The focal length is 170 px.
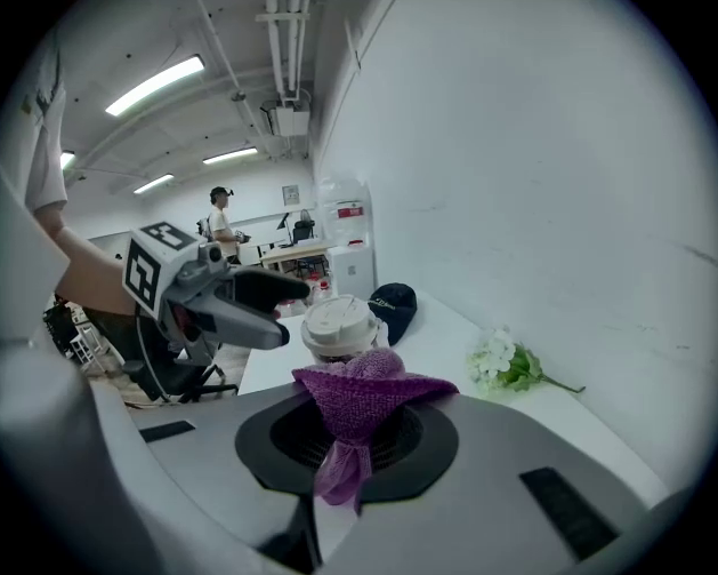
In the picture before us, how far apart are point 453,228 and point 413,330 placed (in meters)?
0.347

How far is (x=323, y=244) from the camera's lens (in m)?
2.299

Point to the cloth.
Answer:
(365, 397)

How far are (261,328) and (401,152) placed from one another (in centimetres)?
85.9

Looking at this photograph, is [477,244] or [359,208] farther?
[359,208]

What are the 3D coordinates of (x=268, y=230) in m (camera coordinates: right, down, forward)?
(-2.640, -1.674, 4.586)

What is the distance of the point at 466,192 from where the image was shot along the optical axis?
413 millimetres

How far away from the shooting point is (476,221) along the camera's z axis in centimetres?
40.9

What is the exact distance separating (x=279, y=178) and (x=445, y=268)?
5.308 metres

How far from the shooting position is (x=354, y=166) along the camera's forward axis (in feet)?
4.059

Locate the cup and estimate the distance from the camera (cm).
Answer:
(339, 326), 17.4 cm

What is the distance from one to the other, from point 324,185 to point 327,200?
103mm

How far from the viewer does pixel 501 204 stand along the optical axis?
0.321 m

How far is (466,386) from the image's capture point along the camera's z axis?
0.269 metres

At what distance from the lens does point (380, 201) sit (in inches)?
37.40

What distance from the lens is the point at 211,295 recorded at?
0.141m

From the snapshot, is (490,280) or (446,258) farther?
(446,258)

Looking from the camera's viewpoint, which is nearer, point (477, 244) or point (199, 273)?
point (199, 273)

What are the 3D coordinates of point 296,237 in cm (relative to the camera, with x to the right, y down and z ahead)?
(-146.2, -117.2, 380.5)
